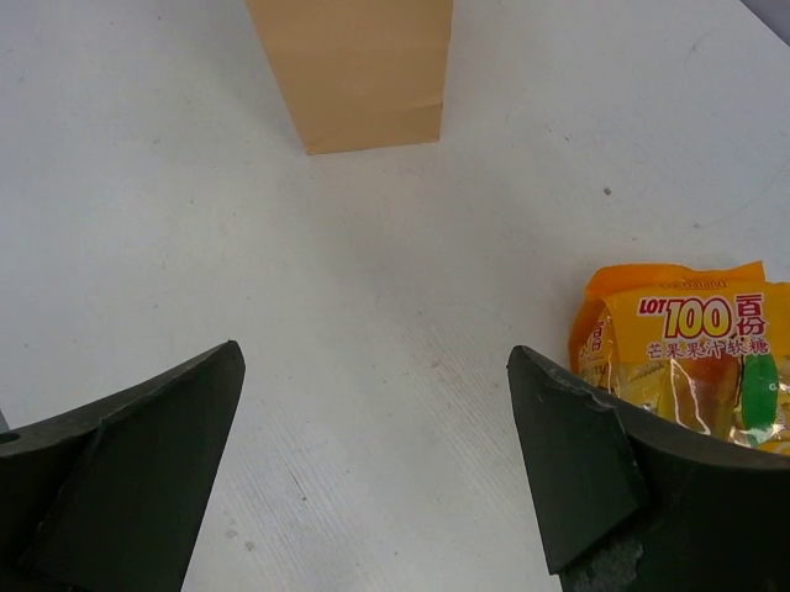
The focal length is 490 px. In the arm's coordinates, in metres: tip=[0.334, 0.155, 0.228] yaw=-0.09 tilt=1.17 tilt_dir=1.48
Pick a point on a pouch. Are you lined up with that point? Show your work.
Pouch: at (691, 359)
Spot straight below the gripper: (387, 406)
Error right in the image: about 0.189 m
Error up in the image: about 0.024 m
Image right, in the arm's axes = (cos(yaw), sin(yaw)) = (cos(-0.09), sin(-0.09)) = (0.996, -0.090)
Image up, in the arm's axes = (-sin(yaw), cos(yaw)) = (0.090, 0.996)
Move = error right * image right + error up * image up = 0.189 * (0.996, -0.090) + 0.024 * (0.090, 0.996) = (0.190, 0.007) m
Goal = tip + move = (0.334, 0.155) + (0.190, 0.007) = (0.524, 0.162) m
Length of the move = sqrt(0.190^2 + 0.007^2) = 0.190 m
Lined up (within 0.02 m)? 0.190 >= 0.02, so no
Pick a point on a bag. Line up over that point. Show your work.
Bag: at (351, 69)
Spot straight below the gripper: (387, 406)
Error right in the image: about -0.023 m
Error up in the image: about 0.205 m
Image right, in the arm's axes = (cos(yaw), sin(yaw)) = (cos(-0.09), sin(-0.09)) = (0.996, -0.090)
Image up, in the arm's axes = (-sin(yaw), cos(yaw)) = (0.090, 0.996)
Move = error right * image right + error up * image up = -0.023 * (0.996, -0.090) + 0.205 * (0.090, 0.996) = (-0.004, 0.206) m
Goal = tip + move = (0.334, 0.155) + (-0.004, 0.206) = (0.330, 0.361) m
Length of the move = sqrt((-0.004)^2 + 0.206^2) = 0.206 m
Already lined up (within 0.02 m)? 0.206 >= 0.02, so no
